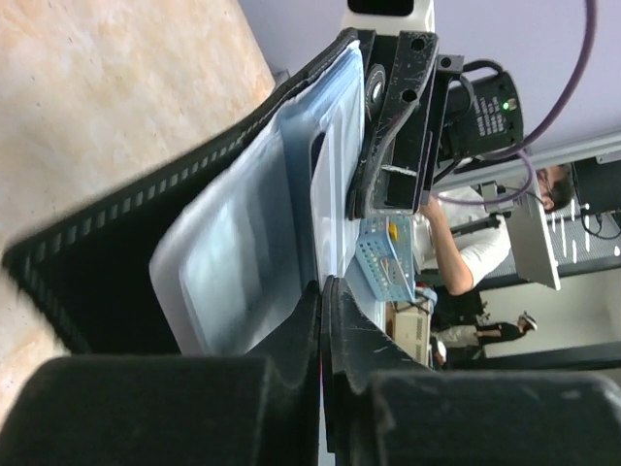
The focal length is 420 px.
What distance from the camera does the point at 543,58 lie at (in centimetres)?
65.5

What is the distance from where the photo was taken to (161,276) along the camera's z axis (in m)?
0.086

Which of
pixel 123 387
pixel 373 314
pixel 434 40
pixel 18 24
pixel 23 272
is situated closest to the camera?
pixel 123 387

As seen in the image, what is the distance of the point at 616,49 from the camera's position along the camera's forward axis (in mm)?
632

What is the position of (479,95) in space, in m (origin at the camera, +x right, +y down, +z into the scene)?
(0.122, -0.099, 0.295)

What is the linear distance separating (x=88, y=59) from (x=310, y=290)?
0.297 m

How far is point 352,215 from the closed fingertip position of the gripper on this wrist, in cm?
4.1

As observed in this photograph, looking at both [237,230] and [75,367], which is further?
[237,230]

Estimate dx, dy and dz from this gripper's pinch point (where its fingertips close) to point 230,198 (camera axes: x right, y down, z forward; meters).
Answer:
(-0.026, -0.028, -0.047)

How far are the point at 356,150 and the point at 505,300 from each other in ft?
16.100

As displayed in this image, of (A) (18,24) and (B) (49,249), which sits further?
(A) (18,24)

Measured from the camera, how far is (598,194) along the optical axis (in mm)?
841

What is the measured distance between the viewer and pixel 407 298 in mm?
910

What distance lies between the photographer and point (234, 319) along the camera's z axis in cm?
10.9

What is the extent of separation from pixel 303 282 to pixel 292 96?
0.063 meters

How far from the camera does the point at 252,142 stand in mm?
114

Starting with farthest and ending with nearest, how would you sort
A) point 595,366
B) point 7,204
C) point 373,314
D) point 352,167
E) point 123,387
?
point 595,366, point 373,314, point 7,204, point 352,167, point 123,387

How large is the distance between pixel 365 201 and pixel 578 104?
28.13 inches

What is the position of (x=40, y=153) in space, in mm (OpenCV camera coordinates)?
(-171, -50, 271)

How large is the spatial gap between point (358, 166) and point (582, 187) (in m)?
0.864

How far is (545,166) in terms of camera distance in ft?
2.558

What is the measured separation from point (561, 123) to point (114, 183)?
741mm

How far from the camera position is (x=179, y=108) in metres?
0.422

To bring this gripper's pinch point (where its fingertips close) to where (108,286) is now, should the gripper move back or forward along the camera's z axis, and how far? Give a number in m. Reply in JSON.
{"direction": "back", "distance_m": 0.059}

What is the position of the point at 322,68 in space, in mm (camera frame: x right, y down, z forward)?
(4, -58, 148)

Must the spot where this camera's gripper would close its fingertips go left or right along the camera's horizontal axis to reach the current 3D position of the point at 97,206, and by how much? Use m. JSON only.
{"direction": "left", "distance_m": 0.052}

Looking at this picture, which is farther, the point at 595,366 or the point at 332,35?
the point at 595,366
